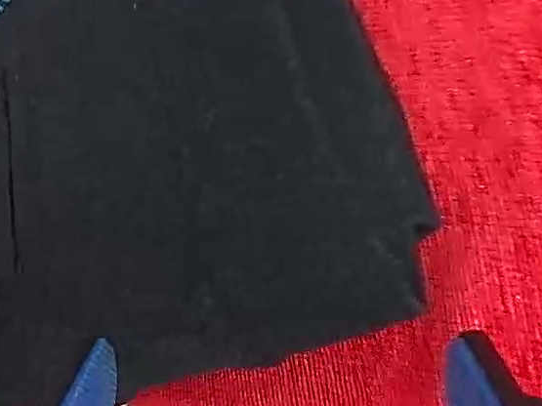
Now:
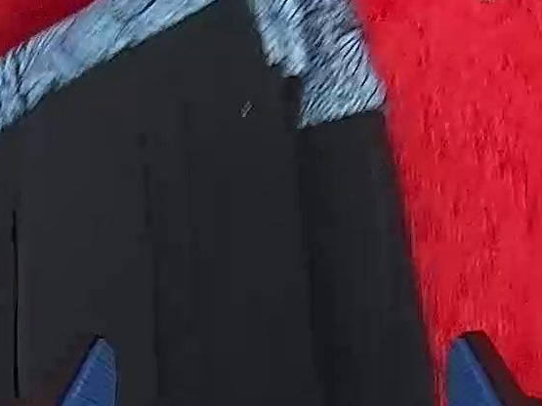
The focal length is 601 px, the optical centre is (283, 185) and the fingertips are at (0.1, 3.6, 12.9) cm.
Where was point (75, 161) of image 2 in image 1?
[66, 14]
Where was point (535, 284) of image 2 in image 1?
[477, 51]
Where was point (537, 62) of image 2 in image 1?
out of view
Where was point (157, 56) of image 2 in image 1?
out of view
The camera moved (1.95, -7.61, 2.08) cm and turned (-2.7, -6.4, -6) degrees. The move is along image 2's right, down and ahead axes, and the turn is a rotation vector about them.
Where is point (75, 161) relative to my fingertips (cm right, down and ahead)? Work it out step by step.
Match in image 1: (66, 14)
Lens distortion: too large to triangulate
Depth by eye ≈ 19.5 cm
Right of the camera ≈ -7.0 cm
Down from the camera ≈ -0.8 cm
From the fingertips = (right, down, depth) − fingertips = (-7.0, -0.8, 19.5) − (0.1, 3.6, 12.9) = (-7.1, -4.4, 6.6) cm
Would the fingertips close on that exact spot? no
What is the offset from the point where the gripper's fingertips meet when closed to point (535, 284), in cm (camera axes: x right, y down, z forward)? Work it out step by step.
Match in image 1: (477, 51)
Lens distortion: noticeable, but triangulation still works here
Without the rotation = (477, 51) rotated by (2.7, 6.4, 6) degrees = (572, 40)
Shift in y = 40 − 284 = -244 px
Pixels from centre = 40 − 185 = -145 px
Depth = (focal length × move down − pixels from centre × move ahead) ÷ shift = (601 × (-7.61) − (-145) × 2.08) ÷ (-244) = (-4573.61 − (-301.6)) ÷ (-244) = -4272.01 ÷ (-244) = 17.5 cm
Right of the camera ≈ 7.9 cm
Down from the camera ≈ 3.1 cm
From the fingertips = (right, down, depth) − fingertips = (7.9, 3.1, 17.5) − (0.1, 3.6, 12.9) = (7.8, -0.5, 4.6) cm
Would the fingertips close on that exact spot? no
